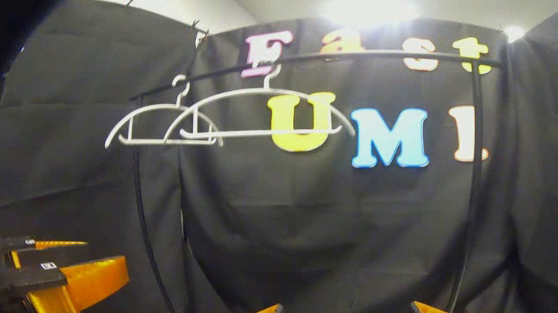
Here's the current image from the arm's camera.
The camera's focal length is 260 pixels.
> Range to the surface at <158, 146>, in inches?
42.5 inches
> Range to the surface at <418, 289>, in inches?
31.8 inches
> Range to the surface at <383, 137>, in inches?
38.9 inches
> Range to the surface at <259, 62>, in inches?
18.8 inches
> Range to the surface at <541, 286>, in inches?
14.4 inches
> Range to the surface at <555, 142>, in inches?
18.4 inches
